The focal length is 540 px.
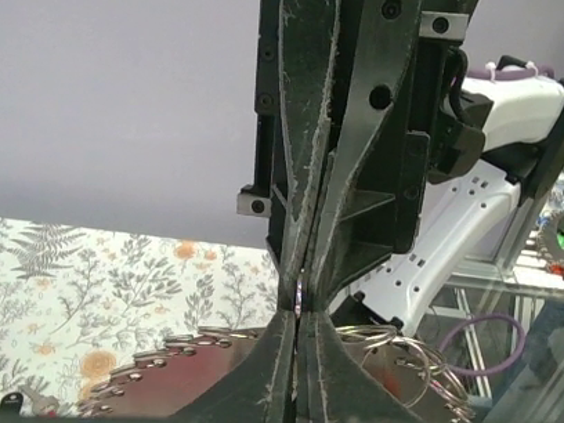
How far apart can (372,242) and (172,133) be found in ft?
1.987

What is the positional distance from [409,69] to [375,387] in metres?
0.136

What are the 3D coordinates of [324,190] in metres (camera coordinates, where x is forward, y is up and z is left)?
(0.169, 0.007, -0.013)

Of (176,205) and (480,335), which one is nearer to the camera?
(480,335)

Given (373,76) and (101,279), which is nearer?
(373,76)

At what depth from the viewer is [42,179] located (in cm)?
83.4

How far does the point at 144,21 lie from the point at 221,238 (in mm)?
339

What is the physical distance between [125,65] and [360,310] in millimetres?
453

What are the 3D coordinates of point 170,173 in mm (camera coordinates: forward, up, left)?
(812, 55, 164)

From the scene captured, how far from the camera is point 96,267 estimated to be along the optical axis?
74.6 cm

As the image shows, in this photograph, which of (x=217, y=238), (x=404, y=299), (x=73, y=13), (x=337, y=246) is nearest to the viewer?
(x=337, y=246)

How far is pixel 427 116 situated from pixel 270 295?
541mm

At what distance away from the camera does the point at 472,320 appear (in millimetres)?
730

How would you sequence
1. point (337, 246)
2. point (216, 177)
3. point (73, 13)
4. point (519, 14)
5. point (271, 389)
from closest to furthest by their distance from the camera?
1. point (271, 389)
2. point (337, 246)
3. point (519, 14)
4. point (73, 13)
5. point (216, 177)

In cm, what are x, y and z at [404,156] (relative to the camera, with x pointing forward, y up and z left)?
(20.8, 2.1, -4.7)

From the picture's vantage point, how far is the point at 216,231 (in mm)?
864

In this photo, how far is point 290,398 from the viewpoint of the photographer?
89 millimetres

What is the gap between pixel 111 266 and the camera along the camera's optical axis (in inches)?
29.58

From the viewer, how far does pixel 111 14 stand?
692mm

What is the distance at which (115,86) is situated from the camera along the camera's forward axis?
0.744 metres

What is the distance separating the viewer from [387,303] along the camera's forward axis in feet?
1.658

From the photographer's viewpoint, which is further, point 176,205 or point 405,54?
point 176,205

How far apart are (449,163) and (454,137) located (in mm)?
17
